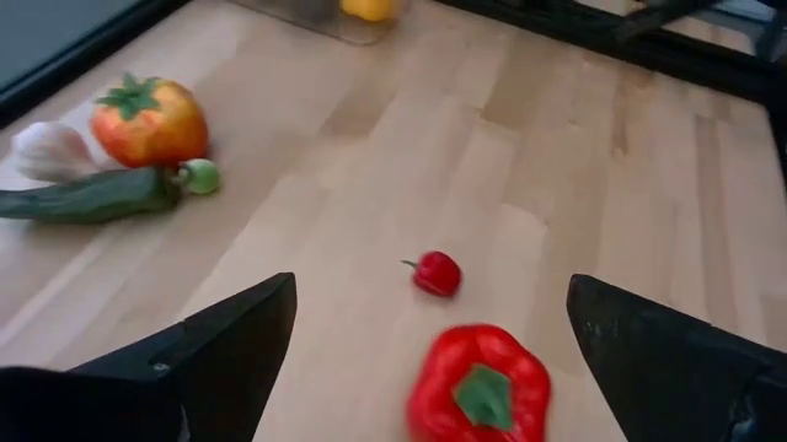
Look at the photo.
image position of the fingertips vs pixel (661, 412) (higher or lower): Higher.
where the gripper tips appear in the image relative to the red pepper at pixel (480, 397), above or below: Above.
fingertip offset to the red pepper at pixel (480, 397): Right: 3 cm / down: 9 cm / forward: 6 cm.
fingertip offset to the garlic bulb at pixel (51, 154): Left: 27 cm / up: 0 cm / forward: 20 cm.
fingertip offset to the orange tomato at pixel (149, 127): Left: 20 cm / up: 2 cm / forward: 21 cm.
